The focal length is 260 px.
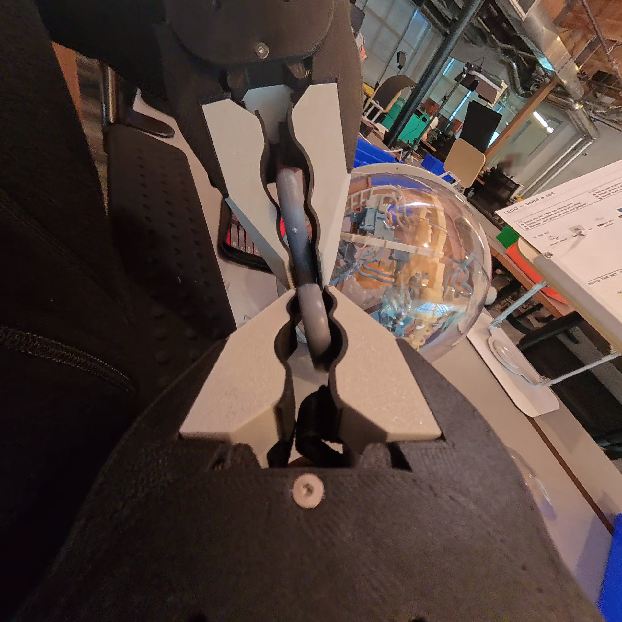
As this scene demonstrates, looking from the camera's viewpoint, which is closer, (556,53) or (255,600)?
(255,600)

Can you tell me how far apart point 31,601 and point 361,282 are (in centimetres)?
18.9

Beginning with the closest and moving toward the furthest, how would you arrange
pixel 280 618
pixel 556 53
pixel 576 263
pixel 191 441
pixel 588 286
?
pixel 280 618, pixel 191 441, pixel 588 286, pixel 576 263, pixel 556 53

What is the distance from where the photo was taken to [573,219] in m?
0.47

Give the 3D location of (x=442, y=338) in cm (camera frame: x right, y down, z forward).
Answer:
(10.4, 2.1, 20.6)

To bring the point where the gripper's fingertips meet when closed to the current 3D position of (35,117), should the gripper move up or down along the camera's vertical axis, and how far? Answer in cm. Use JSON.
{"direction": "up", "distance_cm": 6.6}

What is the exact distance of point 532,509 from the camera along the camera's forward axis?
51 millimetres

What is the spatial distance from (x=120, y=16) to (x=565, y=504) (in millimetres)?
678

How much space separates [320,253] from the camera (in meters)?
0.14

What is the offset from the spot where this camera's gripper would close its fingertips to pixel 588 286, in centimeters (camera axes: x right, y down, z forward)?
(41.6, -2.1, 24.0)

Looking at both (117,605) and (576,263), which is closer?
(117,605)

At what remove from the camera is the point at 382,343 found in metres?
0.09

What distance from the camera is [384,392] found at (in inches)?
2.91

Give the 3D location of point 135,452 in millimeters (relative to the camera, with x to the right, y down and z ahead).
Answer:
(-40, 32, 59)

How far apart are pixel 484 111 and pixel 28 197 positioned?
241.3cm

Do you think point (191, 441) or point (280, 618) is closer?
point (280, 618)

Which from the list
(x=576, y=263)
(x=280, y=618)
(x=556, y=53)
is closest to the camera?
(x=280, y=618)

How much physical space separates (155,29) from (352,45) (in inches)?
3.51

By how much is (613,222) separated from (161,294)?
700mm

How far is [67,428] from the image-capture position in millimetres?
112

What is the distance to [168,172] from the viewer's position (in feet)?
1.19

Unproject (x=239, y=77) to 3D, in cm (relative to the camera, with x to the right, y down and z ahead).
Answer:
(-3.3, -10.8, 12.1)

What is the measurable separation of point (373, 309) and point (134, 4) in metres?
0.27

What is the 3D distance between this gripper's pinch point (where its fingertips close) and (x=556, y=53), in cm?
778.5

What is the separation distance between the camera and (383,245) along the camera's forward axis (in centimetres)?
19.9

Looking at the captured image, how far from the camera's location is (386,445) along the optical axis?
6.2cm

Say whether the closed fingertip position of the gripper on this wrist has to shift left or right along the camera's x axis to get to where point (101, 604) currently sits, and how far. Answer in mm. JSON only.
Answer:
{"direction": "left", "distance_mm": 30}
